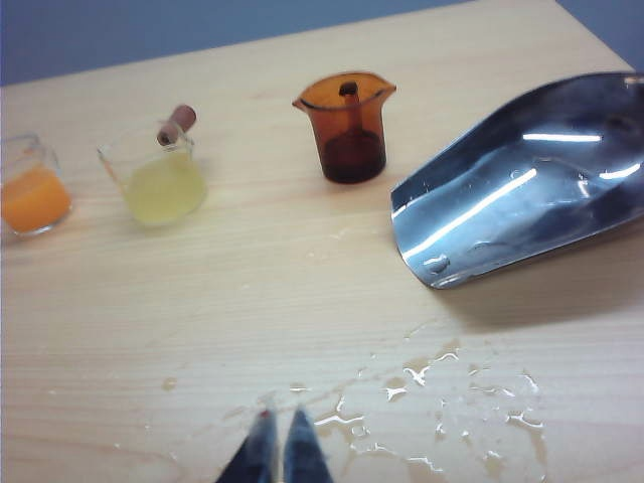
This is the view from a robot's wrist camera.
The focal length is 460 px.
The surface at (513, 40) appears at a camera distance of 48.2 centimeters.
The range offset of the surface at (476, 265) beyond the surface at (227, 440) is 4.4 centimeters.
Looking through the camera, the ice scoop seen at (523, 181) is about 27.9 centimeters away.
Between the surface at (56, 138) and the surface at (95, 216), the one closer to the camera is the surface at (95, 216).
From the viewpoint of this photo, the surface at (41, 268) is 33.0 centimeters away.
The real-world distance between the ice scoop seen at (523, 181) and the surface at (56, 138) is approximately 48.2 centimeters.
In camera coordinates, the surface at (134, 420) has a depth of 22.1 centimeters.
The vector from the surface at (513, 40) to the surface at (134, 420) has a length of 48.8 centimeters.
